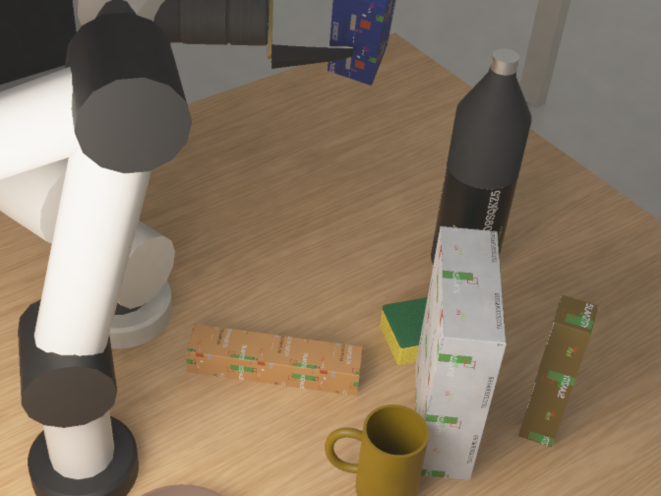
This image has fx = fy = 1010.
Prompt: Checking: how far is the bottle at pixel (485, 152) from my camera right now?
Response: 3.8 feet

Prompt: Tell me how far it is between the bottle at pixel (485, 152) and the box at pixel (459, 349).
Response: 1.0 feet

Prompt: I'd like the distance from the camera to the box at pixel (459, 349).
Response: 3.1 feet

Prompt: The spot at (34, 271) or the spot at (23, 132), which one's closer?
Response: The spot at (23, 132)

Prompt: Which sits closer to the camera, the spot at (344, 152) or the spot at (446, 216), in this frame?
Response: The spot at (446, 216)

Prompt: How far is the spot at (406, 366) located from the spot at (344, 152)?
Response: 1.4 feet

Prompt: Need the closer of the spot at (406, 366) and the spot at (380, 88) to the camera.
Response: The spot at (406, 366)

